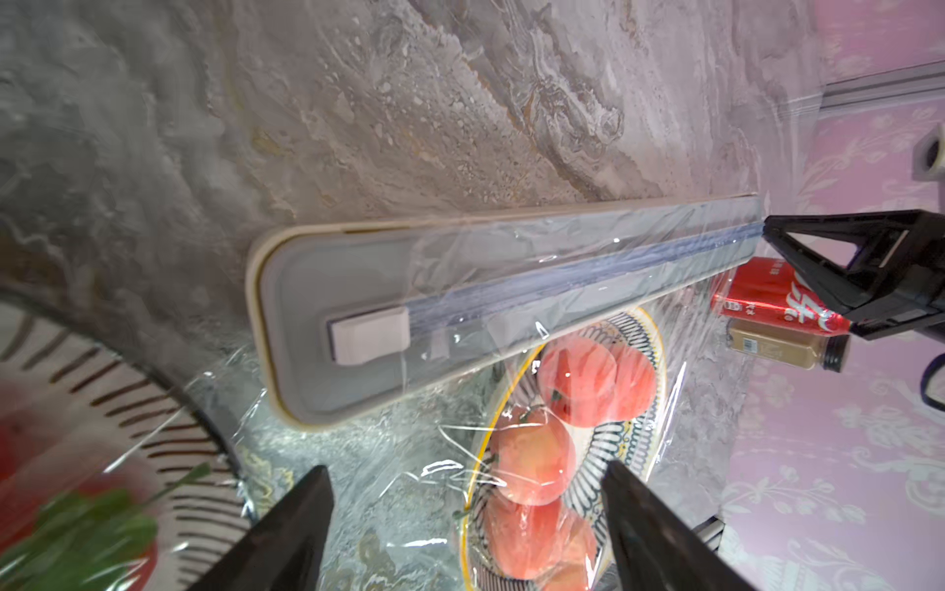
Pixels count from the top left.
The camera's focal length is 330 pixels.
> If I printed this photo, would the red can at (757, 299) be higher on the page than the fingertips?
Yes.
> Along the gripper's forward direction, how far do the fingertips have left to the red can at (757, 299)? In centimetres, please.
Only counting the approach direction, the red can at (757, 299) is forward of the fingertip plane by 23.4 centimetres.
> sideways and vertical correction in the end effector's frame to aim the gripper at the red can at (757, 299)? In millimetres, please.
The in-plane displacement from the gripper axis to the red can at (757, 299) amounts to 294 millimetres to the right and 72 millimetres down.
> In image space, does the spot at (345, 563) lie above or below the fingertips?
In the photo, the spot at (345, 563) is below the fingertips.
